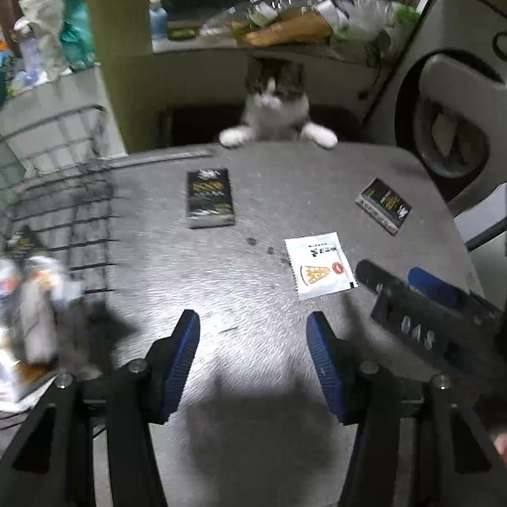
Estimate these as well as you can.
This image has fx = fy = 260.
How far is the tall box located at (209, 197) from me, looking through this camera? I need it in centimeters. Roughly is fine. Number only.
25
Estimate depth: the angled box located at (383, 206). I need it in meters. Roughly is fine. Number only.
0.27
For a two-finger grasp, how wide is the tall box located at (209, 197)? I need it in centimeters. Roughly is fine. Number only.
5
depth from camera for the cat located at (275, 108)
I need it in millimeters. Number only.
336
